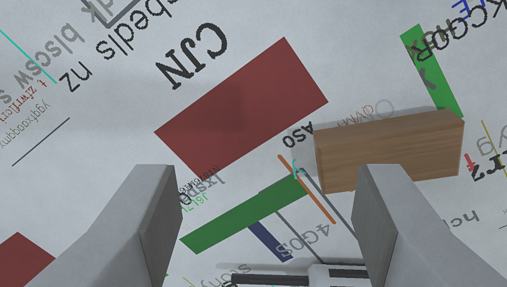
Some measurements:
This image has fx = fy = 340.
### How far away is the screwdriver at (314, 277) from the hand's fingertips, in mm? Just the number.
102

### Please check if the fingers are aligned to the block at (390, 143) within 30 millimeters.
No.

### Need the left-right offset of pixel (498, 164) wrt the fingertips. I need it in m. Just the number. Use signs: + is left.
-0.109

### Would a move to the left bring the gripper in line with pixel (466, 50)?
No.

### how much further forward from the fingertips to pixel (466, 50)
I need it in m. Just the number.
0.056

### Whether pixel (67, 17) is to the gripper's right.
No.

